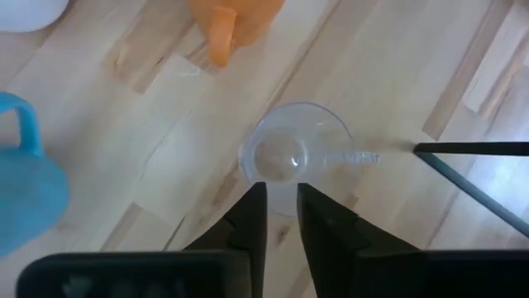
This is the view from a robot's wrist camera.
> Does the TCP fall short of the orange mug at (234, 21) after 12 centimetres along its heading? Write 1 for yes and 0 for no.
0
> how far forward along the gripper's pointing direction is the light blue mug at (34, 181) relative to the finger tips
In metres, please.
0.056 metres
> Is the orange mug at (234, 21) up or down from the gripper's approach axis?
up
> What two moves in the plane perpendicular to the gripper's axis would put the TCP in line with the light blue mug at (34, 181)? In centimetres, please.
left: 15.8 centimetres / down: 2.5 centimetres
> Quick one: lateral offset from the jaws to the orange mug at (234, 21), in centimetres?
left: 2.9 centimetres
